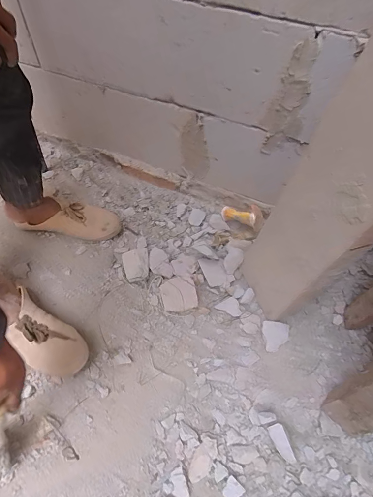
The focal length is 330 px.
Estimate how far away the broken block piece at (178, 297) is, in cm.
71.6
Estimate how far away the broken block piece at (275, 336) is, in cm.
68.8
